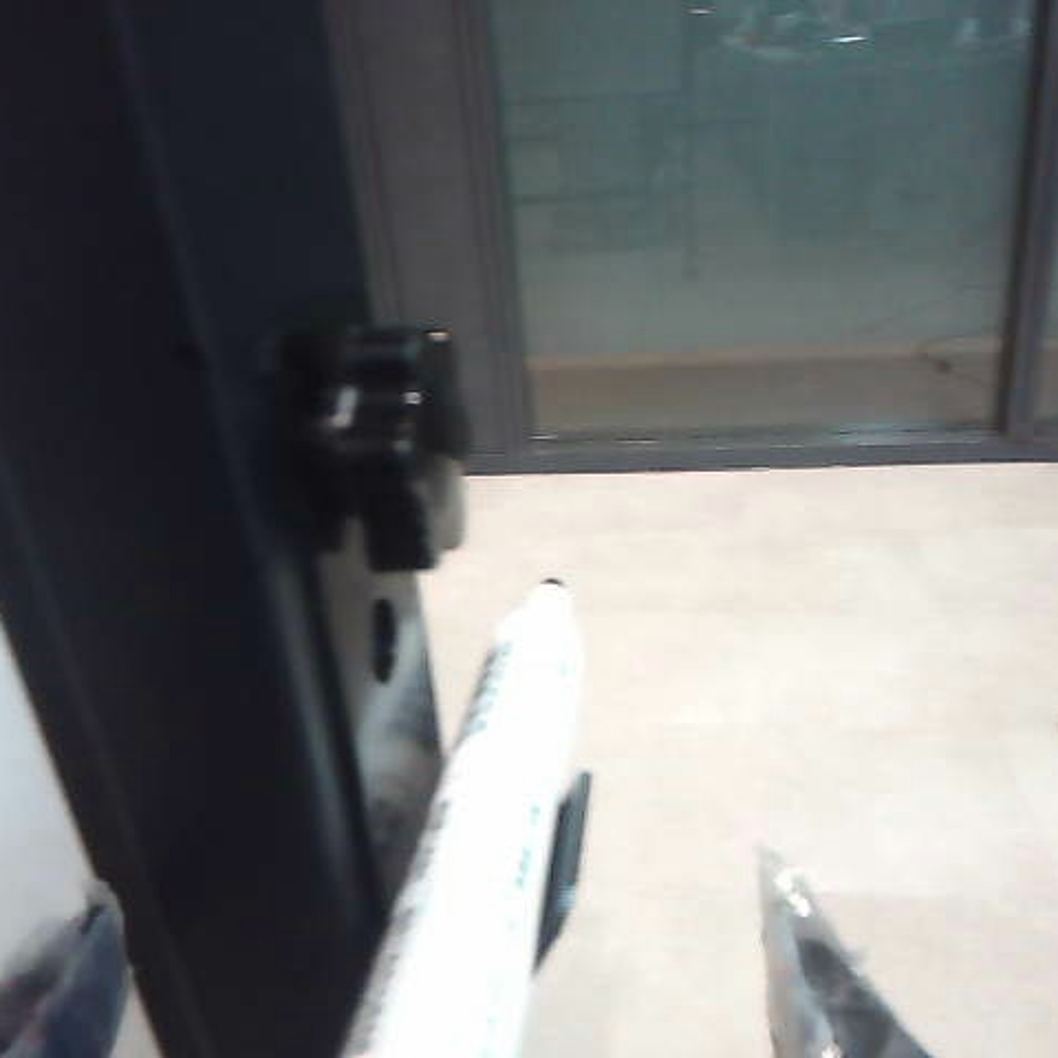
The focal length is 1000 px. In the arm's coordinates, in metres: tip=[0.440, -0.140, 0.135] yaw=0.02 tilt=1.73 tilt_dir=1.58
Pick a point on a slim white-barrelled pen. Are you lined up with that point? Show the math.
Slim white-barrelled pen: pixel (492, 840)
Spot straight below the gripper: (443, 929)
Error right in the picture: about 0.004 m
Error up in the picture: about 0.013 m
Picture right, in the arm's axes = (cos(yaw), sin(yaw)) = (cos(0.02), sin(0.02)) = (1.000, 0.020)
Picture up, in the arm's axes = (-sin(yaw), cos(yaw)) = (-0.020, 1.000)
Move = error right * picture right + error up * picture up = 0.004 * (1.000, 0.020) + 0.013 * (-0.020, 1.000) = (0.004, 0.013) m
Goal = tip + move = (0.440, -0.140) + (0.004, 0.013) = (0.444, -0.127) m
Length of the move = sqrt(0.004^2 + 0.013^2) = 0.014 m
Lined up (within 0.02 m)? 0.014 < 0.02, so yes
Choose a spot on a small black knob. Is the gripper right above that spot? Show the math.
Small black knob: pixel (375, 428)
Spot straight below the gripper: (443, 929)
Error right in the picture: about -0.001 m
Error up in the picture: about 0.007 m
Picture right, in the arm's axes = (cos(yaw), sin(yaw)) = (cos(0.02), sin(0.02)) = (1.000, 0.020)
Picture up, in the arm's axes = (-sin(yaw), cos(yaw)) = (-0.020, 1.000)
Move = error right * picture right + error up * picture up = -0.001 * (1.000, 0.020) + 0.007 * (-0.020, 1.000) = (-0.001, 0.007) m
Goal = tip + move = (0.440, -0.140) + (-0.001, 0.007) = (0.439, -0.133) m
Length of the move = sqrt((-0.001)^2 + 0.007^2) = 0.007 m
Lined up (within 0.02 m)? 0.007 < 0.02, so yes
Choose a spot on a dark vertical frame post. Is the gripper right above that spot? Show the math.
Dark vertical frame post: pixel (146, 549)
Spot straight below the gripper: (443, 929)
Error right in the picture: about -0.019 m
Error up in the picture: about -0.002 m
Picture right, in the arm's axes = (cos(yaw), sin(yaw)) = (cos(0.02), sin(0.02)) = (1.000, 0.020)
Picture up, in the arm's axes = (-sin(yaw), cos(yaw)) = (-0.020, 1.000)
Move = error right * picture right + error up * picture up = -0.019 * (1.000, 0.020) + (-0.002) * (-0.020, 1.000) = (-0.019, -0.002) m
Goal = tip + move = (0.440, -0.140) + (-0.019, -0.002) = (0.421, -0.142) m
Length of the move = sqrt((-0.019)^2 + (-0.002)^2) = 0.019 m
Lined up (within 0.02 m)? 0.019 < 0.02, so yes
